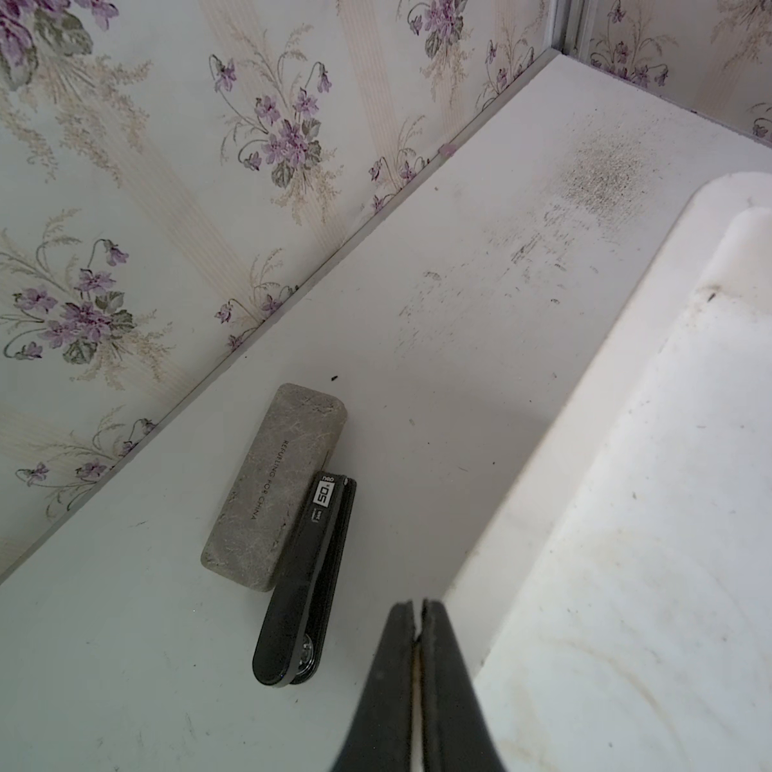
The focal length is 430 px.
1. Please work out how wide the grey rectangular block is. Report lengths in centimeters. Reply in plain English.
Width-wise, the grey rectangular block comes in at 6 centimetres.
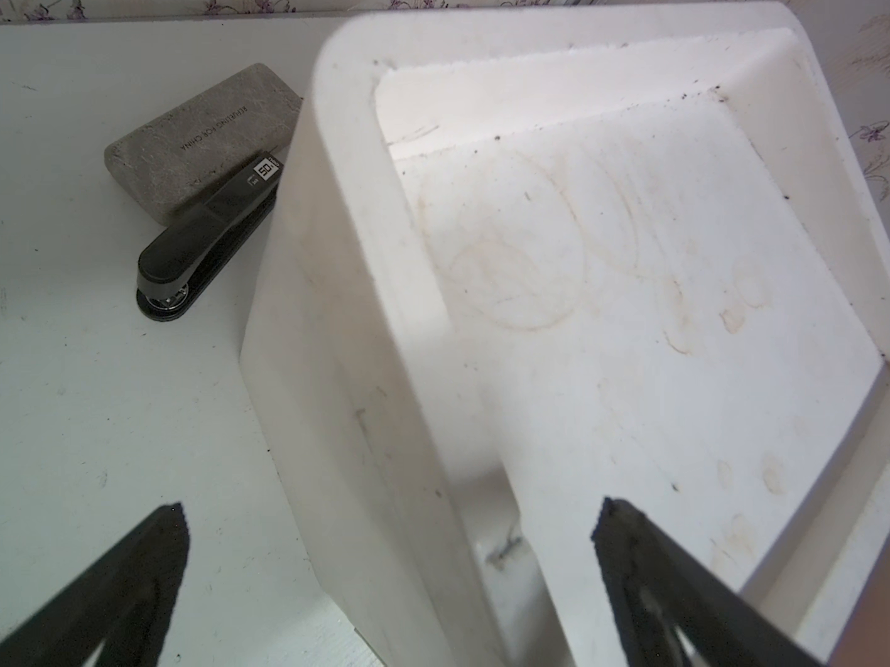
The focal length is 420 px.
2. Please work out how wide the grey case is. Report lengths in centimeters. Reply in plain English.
Width-wise, the grey case comes in at 7 centimetres.
